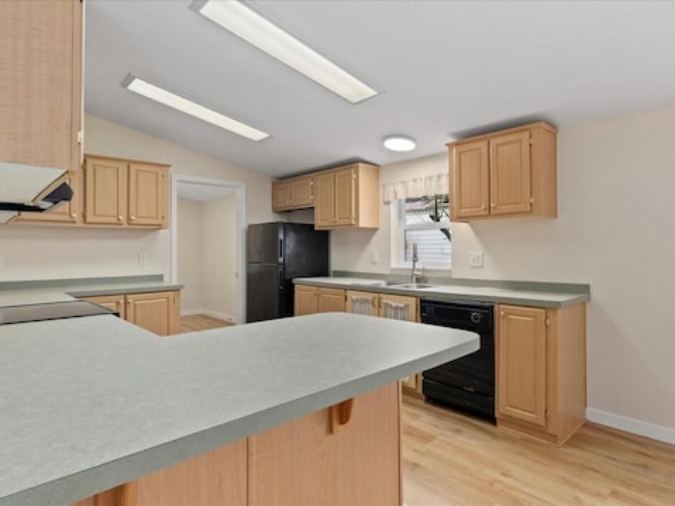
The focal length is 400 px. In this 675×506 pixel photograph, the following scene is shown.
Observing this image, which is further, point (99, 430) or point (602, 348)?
point (602, 348)

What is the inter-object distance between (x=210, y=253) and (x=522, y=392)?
6.33 meters

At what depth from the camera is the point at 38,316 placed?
2180 millimetres

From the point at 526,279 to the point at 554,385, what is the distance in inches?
37.0

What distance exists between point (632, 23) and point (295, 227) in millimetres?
3660

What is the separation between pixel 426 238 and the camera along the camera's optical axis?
13.3 ft

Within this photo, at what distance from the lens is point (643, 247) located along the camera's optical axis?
2541 mm

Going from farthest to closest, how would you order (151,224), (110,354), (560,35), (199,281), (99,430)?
(199,281)
(151,224)
(560,35)
(110,354)
(99,430)

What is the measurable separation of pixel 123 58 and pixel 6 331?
2.22 m

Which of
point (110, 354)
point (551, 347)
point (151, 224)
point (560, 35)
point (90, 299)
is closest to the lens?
point (110, 354)

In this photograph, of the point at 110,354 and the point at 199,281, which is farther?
the point at 199,281

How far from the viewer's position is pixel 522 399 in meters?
2.62

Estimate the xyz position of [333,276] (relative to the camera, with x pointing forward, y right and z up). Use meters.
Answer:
(5.07, -0.03, -0.30)

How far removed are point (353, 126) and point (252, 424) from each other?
10.3ft

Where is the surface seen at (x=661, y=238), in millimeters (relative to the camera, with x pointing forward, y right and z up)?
(2462, 2147, 93)

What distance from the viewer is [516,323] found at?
267 cm

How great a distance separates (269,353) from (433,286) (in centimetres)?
274

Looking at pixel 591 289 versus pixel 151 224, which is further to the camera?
pixel 151 224

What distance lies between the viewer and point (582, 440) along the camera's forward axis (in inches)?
98.8

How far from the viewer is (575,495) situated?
1.93m

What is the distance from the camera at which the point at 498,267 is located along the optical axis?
3340 mm

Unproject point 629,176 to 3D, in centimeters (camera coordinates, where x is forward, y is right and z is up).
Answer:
(261, 203, 53)

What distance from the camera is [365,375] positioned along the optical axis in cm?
96
